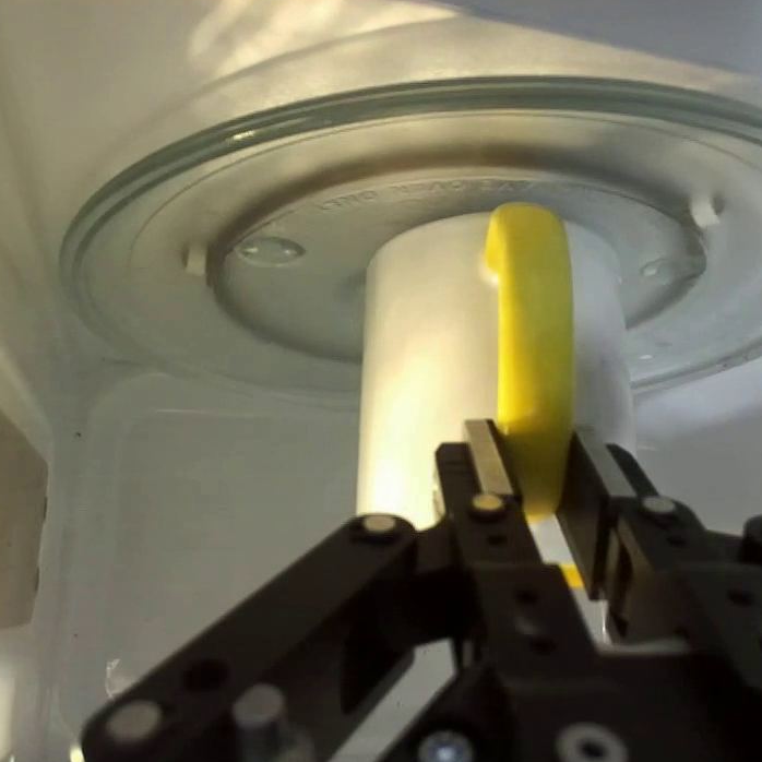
(1) how long the yellow handle at pixel 532,336 in real life
Reply in plain English.
Solution: 7.2 cm end to end.
(2) Width across the yellow handle at pixel 532,336, please. Reply in plain English.
Solution: About 1.6 cm across.
(3) which one is more distant the mug at pixel 426,371 or the yellow handle at pixel 532,336
Reply in plain English.
Solution: The mug lies farther out.
